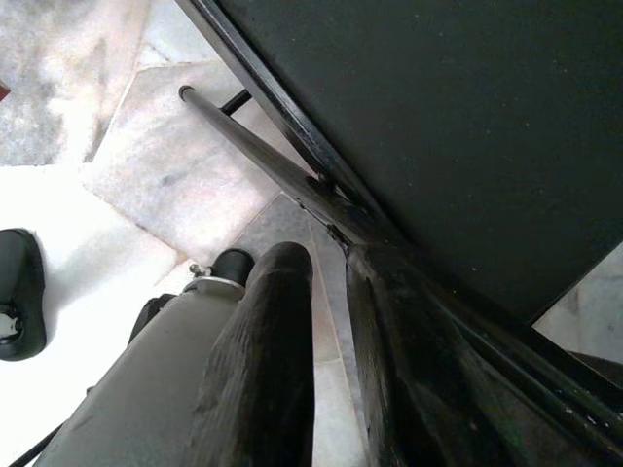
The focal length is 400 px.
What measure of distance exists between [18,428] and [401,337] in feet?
2.581

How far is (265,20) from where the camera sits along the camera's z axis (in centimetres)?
22.3

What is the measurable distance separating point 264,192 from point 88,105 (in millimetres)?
297

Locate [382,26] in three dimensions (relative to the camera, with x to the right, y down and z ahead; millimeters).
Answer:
(42, -120, 228)

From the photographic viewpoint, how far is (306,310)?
7.3 cm

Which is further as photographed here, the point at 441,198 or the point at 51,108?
the point at 51,108

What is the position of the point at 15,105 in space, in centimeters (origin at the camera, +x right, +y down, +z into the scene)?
(-44.2, -18.9, 58.3)

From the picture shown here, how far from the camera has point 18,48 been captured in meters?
0.577

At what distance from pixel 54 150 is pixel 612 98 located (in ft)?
2.224

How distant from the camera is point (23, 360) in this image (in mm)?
615

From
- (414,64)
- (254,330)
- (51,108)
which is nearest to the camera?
(254,330)

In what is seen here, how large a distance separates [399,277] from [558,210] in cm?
22.6

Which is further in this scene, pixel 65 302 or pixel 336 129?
pixel 65 302

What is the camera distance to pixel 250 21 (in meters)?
0.223

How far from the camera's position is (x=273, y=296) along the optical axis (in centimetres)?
7.3

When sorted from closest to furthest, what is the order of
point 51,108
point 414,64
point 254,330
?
1. point 254,330
2. point 414,64
3. point 51,108

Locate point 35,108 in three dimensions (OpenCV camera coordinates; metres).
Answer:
(-0.414, -0.185, 0.586)

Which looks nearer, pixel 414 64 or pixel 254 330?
pixel 254 330

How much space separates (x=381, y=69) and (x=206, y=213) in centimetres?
46.0

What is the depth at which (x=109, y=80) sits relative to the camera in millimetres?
595

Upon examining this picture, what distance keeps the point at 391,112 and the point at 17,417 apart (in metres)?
0.735

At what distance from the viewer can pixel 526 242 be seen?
0.250m

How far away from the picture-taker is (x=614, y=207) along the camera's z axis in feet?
0.837
